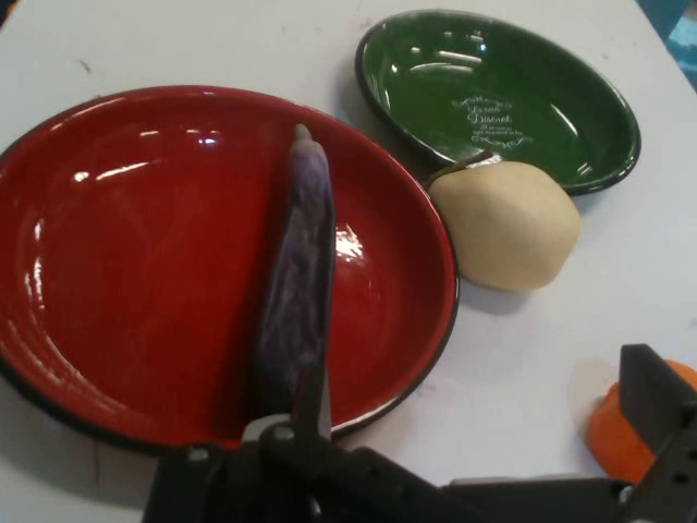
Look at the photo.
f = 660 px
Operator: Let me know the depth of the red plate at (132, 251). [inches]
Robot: About 14.0 inches from the camera.
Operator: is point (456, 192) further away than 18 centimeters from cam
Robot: Yes
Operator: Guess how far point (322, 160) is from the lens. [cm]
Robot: Roughly 38.8 centimeters from the viewpoint.
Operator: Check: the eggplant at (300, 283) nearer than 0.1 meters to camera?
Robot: No
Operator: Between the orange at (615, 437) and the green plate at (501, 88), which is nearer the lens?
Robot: the orange
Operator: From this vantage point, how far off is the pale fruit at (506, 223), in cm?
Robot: 36.1 centimeters from the camera.
